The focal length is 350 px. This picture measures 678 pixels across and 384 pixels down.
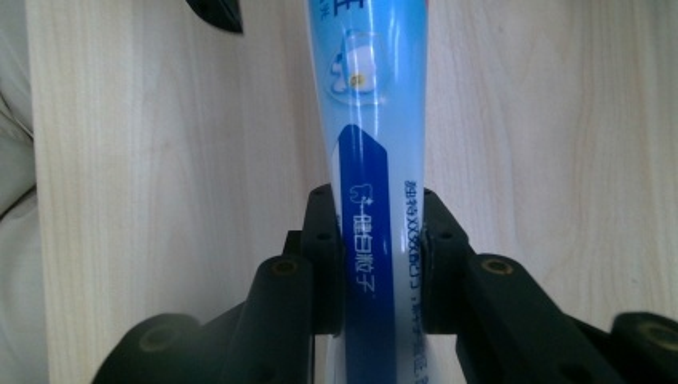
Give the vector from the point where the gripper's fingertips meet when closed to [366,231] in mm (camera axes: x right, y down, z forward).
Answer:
(-2, 2, -34)

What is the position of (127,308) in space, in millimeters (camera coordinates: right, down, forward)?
(-103, 57, 168)

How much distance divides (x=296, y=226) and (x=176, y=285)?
65mm

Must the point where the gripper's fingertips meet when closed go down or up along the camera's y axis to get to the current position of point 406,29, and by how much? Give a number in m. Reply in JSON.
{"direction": "up", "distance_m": 0.039}

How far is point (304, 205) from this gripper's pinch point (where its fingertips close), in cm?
5.9

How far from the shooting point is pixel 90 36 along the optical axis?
17.3 centimetres

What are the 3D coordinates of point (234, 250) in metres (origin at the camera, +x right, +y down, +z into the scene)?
(-0.050, 0.028, 0.167)

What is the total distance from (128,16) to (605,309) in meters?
0.266

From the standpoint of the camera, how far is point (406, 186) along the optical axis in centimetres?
7.7

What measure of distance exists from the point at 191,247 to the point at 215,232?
0.014 m

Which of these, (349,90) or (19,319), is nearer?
(349,90)

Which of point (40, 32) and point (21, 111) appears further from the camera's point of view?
point (21, 111)

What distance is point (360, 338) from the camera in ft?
0.260

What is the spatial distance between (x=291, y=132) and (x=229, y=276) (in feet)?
0.247

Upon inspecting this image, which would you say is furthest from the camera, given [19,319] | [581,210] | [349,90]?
[19,319]

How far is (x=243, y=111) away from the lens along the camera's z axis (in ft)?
0.551

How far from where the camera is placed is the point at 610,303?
156mm

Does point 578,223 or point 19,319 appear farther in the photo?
point 19,319

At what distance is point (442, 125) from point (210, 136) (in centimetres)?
11.1

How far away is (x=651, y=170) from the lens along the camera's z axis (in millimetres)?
155

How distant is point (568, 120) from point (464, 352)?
133 millimetres

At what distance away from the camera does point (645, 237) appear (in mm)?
155

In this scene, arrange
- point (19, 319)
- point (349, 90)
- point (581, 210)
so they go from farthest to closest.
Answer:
point (19, 319)
point (581, 210)
point (349, 90)

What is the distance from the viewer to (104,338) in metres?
0.169

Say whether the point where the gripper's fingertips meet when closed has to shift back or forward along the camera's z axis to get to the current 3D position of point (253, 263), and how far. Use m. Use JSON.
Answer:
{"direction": "forward", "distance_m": 0.054}

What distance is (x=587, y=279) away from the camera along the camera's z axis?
15.7cm

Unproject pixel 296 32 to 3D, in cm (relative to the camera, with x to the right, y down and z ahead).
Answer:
(-2.0, -7.6, 16.7)
